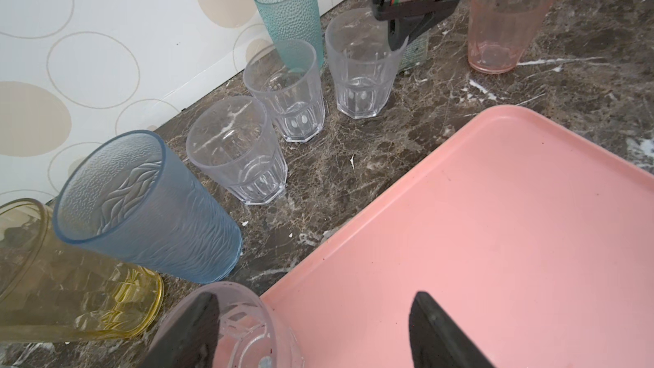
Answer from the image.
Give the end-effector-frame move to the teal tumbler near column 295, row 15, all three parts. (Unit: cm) Left by 2cm, up by 7cm and forward by 32cm.
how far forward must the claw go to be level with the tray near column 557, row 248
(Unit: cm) 10cm.
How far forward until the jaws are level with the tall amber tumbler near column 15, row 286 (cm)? 6cm.
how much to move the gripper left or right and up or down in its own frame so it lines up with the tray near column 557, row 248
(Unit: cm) Right by 20cm and down by 8cm.
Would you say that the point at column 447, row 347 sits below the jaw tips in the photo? Yep.
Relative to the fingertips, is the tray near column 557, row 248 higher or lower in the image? Higher.
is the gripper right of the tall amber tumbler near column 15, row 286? Yep.
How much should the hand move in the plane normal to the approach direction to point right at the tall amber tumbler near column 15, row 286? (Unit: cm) Left by 18cm and down by 5cm.
